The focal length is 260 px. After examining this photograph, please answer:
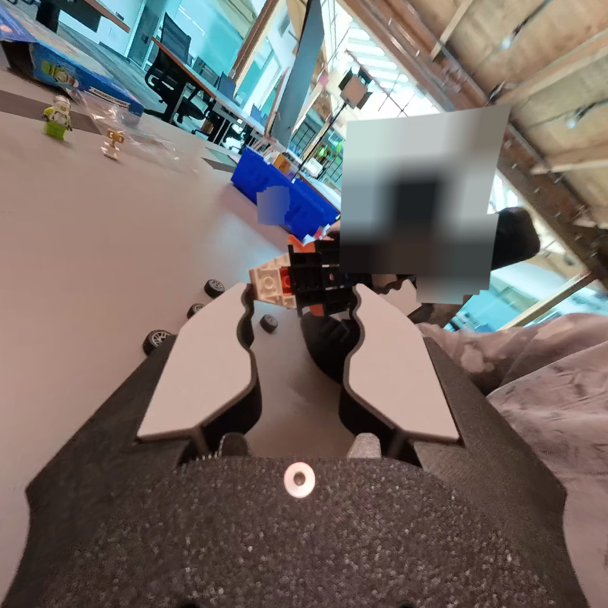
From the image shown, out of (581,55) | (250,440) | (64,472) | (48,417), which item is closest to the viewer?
(64,472)

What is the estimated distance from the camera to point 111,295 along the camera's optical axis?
19.6 centimetres

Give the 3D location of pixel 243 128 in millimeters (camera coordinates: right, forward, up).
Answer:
(-847, 3561, 2456)

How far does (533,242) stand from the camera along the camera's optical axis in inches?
7.62

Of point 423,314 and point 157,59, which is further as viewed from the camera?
point 157,59

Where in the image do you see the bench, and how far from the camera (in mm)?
[99,230], 238 mm

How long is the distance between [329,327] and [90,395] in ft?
0.942

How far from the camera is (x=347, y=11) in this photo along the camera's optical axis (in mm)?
3996

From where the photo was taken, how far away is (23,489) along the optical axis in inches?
4.10

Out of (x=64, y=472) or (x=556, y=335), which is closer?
(x=64, y=472)

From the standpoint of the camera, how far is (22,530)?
0.320 ft

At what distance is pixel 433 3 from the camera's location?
346.7cm

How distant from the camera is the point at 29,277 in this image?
0.544ft

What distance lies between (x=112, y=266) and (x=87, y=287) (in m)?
0.035

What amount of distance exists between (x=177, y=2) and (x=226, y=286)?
680.2cm

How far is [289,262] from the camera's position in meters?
0.147

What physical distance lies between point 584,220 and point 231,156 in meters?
5.892

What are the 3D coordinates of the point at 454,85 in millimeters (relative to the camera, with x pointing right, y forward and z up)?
(2351, 3991, 3421)
